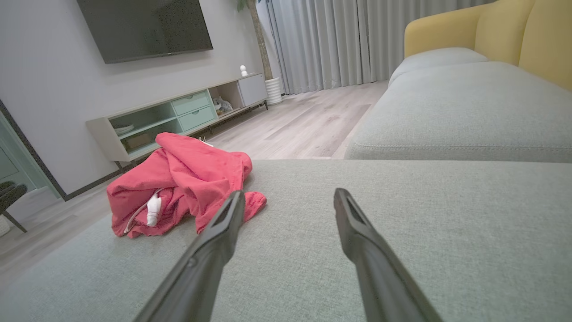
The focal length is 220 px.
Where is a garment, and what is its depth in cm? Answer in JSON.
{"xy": [178, 183], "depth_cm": 28.5}
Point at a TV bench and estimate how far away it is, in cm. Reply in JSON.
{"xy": [178, 116], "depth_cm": 196.2}
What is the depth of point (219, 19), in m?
2.618
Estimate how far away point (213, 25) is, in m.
2.568
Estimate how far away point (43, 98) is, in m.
1.437
